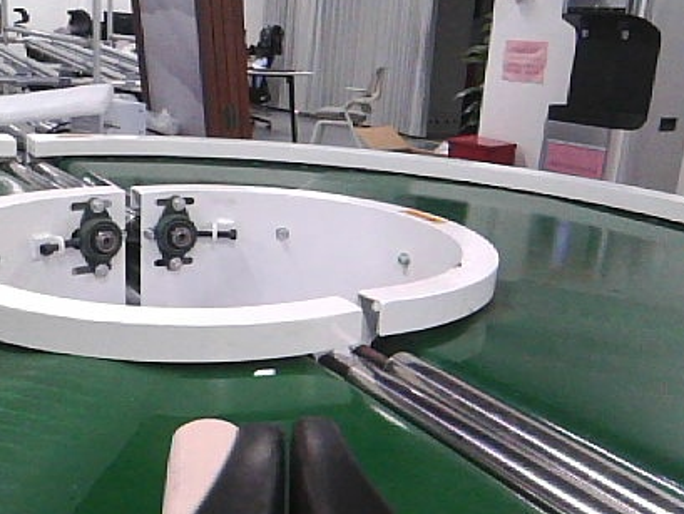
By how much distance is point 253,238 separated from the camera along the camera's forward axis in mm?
1210

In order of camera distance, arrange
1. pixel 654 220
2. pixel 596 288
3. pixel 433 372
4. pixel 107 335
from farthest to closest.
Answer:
pixel 654 220 → pixel 596 288 → pixel 433 372 → pixel 107 335

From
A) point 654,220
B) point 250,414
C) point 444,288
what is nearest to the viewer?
point 250,414

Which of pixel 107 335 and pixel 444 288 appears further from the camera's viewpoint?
pixel 444 288

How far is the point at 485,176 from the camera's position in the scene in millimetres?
1654

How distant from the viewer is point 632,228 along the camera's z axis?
1.327 meters

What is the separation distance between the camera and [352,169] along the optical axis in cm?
174.4

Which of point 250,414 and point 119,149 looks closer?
point 250,414

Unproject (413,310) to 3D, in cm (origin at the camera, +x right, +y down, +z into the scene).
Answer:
(6.5, 4.8, 74.9)

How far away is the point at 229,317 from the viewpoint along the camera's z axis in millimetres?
659

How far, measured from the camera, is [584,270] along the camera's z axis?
106.4 cm

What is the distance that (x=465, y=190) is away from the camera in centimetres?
157.6

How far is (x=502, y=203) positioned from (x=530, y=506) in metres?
1.009

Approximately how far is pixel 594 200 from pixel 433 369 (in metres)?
0.923

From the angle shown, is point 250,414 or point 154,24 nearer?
point 250,414

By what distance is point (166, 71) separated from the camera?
235.7cm

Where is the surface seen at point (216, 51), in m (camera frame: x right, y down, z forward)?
(-0.329, -0.541, 2.154)

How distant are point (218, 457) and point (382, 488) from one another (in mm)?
134

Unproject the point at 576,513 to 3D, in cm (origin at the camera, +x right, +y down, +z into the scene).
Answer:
(13.8, 15.2, 49.8)

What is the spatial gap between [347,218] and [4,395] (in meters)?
0.677

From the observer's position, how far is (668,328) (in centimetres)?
85.6

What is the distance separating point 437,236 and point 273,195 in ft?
0.907

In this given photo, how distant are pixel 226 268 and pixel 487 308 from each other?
465mm
